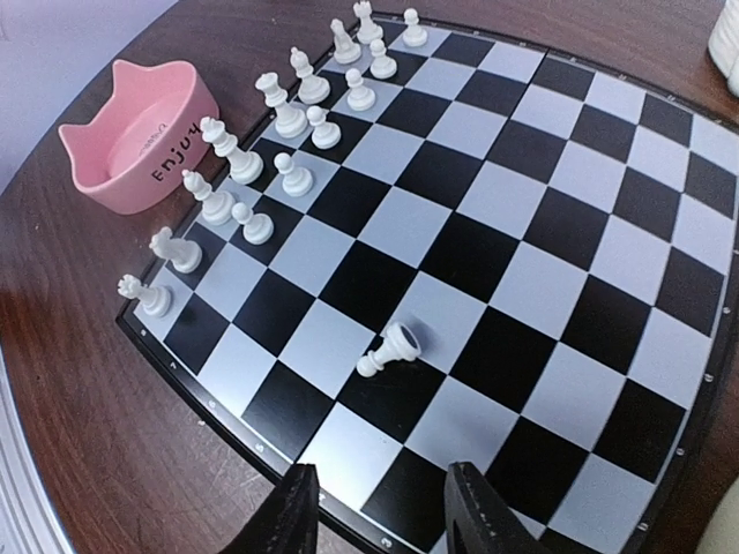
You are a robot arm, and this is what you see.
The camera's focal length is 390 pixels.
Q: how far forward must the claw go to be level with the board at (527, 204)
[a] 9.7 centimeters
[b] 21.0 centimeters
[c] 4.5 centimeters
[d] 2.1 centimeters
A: [a]
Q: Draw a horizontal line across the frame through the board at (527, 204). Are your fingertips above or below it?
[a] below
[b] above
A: [a]
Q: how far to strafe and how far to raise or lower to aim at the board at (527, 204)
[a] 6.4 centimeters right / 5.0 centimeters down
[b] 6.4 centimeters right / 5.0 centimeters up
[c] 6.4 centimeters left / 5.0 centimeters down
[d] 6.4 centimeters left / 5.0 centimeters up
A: [b]
